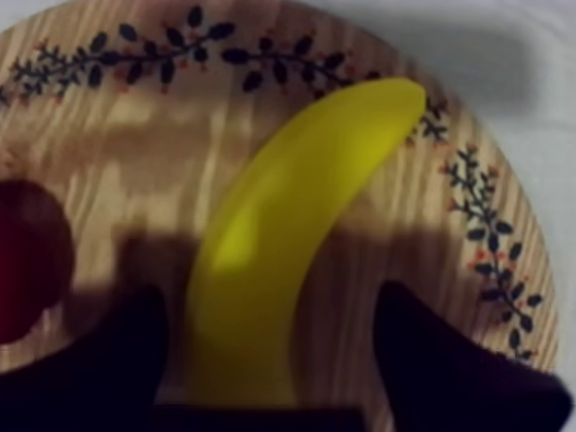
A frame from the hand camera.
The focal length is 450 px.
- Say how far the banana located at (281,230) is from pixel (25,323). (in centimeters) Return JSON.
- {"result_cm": 8.0}
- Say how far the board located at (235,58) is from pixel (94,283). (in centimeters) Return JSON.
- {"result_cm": 8.7}
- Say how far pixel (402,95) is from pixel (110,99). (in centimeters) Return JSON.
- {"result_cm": 9.0}
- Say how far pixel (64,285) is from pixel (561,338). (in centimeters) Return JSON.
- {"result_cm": 19.5}
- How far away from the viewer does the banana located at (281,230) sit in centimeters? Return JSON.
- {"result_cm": 11.6}
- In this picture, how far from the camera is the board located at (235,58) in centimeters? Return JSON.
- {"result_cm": 13.2}
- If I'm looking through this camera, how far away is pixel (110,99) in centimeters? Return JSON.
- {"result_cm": 13.1}
